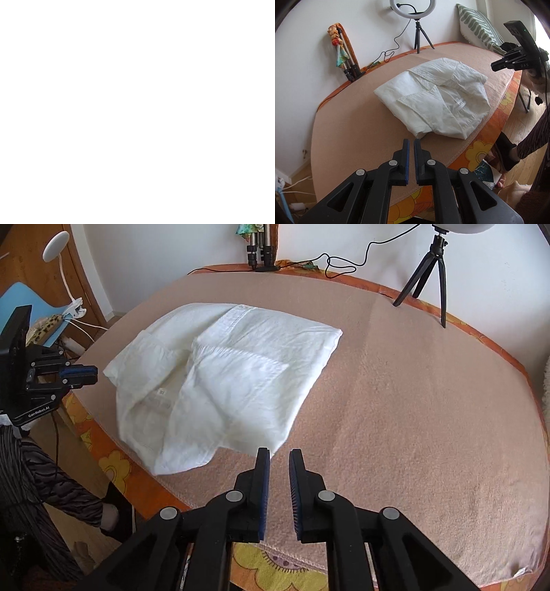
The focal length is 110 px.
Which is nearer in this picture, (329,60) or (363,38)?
(329,60)

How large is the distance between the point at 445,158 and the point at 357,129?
218mm

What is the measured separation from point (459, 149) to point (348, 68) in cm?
55.2

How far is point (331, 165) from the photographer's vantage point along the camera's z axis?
0.190 meters

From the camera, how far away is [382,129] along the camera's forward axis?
230mm

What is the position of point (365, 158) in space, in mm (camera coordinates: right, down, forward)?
(-93, 91, 190)

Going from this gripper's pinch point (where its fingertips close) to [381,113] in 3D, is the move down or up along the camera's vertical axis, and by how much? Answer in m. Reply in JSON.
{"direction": "up", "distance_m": 0.038}

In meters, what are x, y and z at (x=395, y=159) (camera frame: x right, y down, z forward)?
(-0.013, 0.038, 0.084)

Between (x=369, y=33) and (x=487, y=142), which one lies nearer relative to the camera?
(x=487, y=142)

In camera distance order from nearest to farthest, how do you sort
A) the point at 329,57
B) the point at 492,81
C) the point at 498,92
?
the point at 498,92
the point at 492,81
the point at 329,57

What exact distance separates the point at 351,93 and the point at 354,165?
30.6cm

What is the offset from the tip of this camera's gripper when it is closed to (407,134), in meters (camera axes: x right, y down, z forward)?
(-0.005, 0.007, 0.077)

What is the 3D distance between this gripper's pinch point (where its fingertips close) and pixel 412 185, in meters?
0.081

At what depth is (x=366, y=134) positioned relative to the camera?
0.230 m

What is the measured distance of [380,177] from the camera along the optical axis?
6.0 cm

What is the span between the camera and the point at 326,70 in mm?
385

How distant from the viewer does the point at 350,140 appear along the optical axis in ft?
0.749

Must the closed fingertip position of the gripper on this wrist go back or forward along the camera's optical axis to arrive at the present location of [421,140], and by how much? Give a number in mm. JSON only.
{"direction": "forward", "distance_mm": 65}

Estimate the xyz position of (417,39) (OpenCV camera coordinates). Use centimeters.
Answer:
(3.9, -42.3, 49.3)

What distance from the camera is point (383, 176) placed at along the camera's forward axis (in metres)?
0.061

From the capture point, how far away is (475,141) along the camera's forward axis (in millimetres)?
167

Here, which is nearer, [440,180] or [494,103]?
[440,180]

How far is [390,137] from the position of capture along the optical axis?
21.1 cm

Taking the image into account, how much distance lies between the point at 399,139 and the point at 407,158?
12.3 cm

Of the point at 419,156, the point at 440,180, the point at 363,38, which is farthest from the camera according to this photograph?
the point at 363,38

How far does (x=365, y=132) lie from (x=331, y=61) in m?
0.459

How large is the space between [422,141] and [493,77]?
0.342 m
